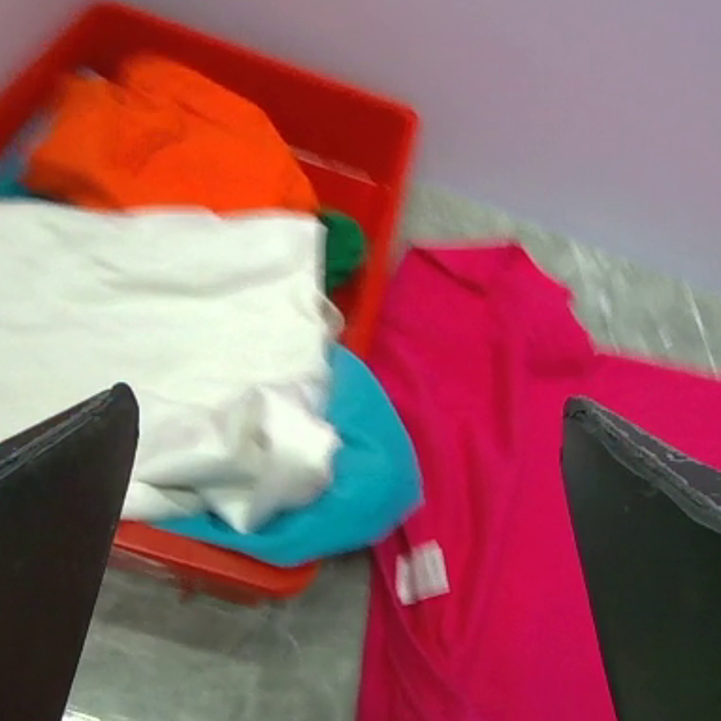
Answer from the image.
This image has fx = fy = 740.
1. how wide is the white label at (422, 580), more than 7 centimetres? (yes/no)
no
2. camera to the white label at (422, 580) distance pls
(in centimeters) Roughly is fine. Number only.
44
